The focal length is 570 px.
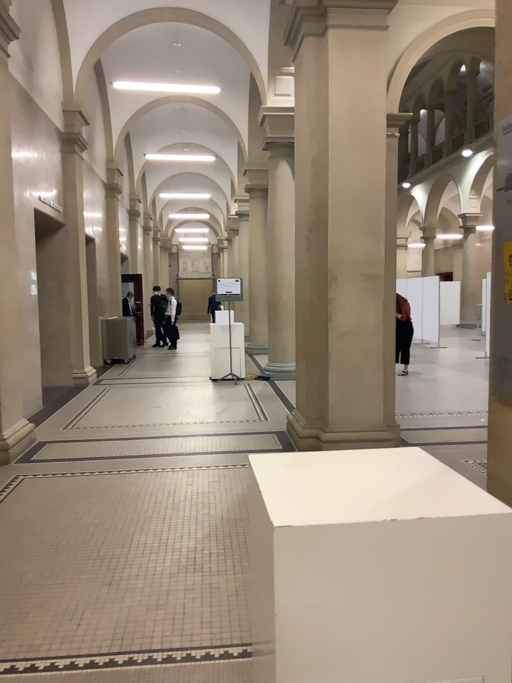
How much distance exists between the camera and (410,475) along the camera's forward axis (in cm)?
165

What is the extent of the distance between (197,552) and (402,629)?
2.14 metres

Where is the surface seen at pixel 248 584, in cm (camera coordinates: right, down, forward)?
(-2, 75, 170)

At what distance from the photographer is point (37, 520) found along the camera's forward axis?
12.5 ft

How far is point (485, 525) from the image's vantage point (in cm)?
137

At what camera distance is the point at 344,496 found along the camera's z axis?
1.49m

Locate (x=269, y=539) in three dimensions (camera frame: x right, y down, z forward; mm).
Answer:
(39, 548, 1515)

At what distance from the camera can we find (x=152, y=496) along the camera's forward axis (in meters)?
4.22

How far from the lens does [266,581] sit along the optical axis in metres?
1.60

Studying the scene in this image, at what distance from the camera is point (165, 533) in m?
3.57

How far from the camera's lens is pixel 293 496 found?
1.49m

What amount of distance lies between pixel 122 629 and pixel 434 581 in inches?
69.3

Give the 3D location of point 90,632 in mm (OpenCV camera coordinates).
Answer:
(-743, 1349, 2561)

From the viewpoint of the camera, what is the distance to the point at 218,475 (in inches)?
185
